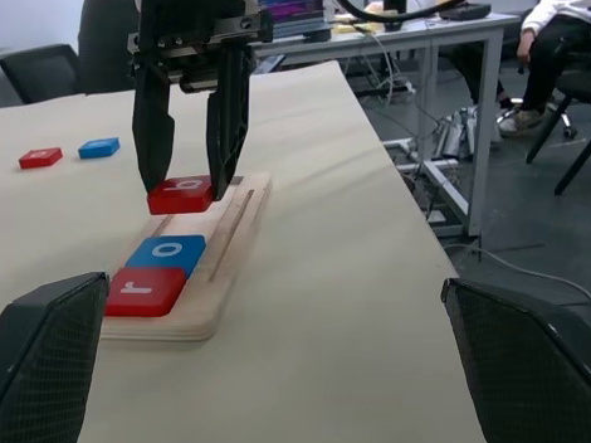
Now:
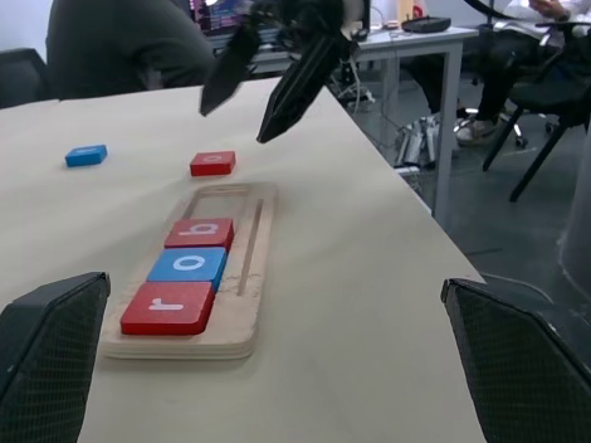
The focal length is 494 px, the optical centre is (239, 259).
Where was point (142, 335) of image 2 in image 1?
[110, 316]
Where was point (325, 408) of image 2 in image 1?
[269, 389]
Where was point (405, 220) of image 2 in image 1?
[392, 210]
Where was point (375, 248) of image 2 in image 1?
[355, 238]
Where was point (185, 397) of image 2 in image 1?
[143, 375]
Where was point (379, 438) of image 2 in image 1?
[312, 419]
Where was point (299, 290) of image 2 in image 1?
[272, 277]
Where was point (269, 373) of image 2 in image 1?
[226, 355]
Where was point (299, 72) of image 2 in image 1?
moved
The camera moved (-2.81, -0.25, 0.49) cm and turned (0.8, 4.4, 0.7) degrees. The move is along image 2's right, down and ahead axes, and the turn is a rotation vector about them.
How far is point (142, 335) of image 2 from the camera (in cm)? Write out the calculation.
In image 1: (110, 316)
Lens distortion: small
Corrected for the turn = (110, 316) rotated by (-0.8, -4.4, -0.7) degrees = (69, 326)
Parallax in x = 69 - 142 = -73 px
Pixels from centre = 69 - 239 = -170 px
Depth = (focal length * move right - pixels from centre * move ahead) / parallax = (494 * (-2.81) - (-170) * 0.49) / (-73) = (-1388.14 - (-83.3)) / (-73) = -1304.84 / (-73) = 17.9 cm
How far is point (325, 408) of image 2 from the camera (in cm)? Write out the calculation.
In image 1: (269, 389)
Lens distortion: small
Corrected for the turn = (269, 389) rotated by (-0.8, -4.4, -0.7) degrees = (233, 396)
Parallax in x = 233 - 325 = -92 px
Pixels from centre = 233 - 239 = -6 px
Depth = (focal length * move right - pixels from centre * move ahead) / parallax = (494 * (-2.81) - (-6) * 0.49) / (-92) = (-1388.14 - (-2.94)) / (-92) = -1385.2 / (-92) = 15.1 cm
